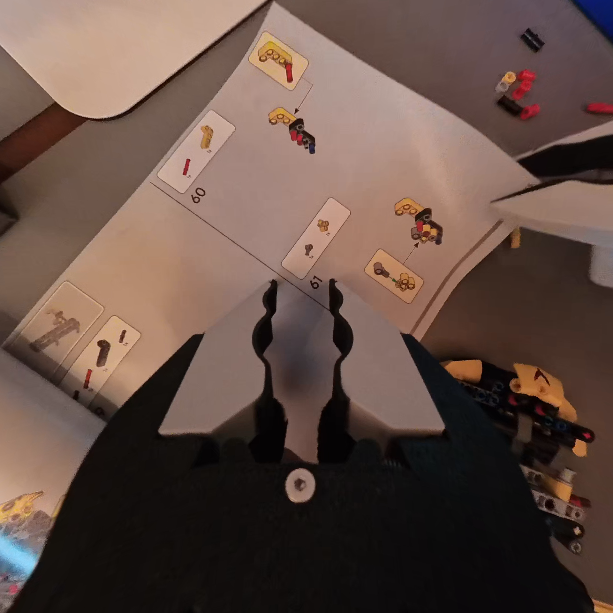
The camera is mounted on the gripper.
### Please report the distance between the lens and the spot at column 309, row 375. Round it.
about 15 cm

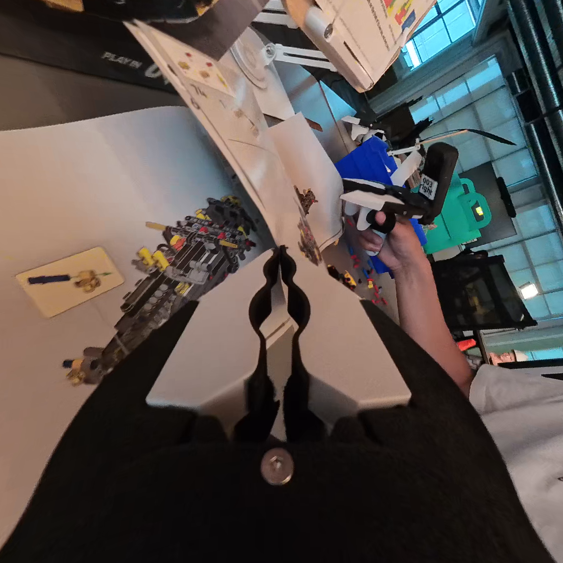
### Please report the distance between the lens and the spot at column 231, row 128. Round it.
about 16 cm

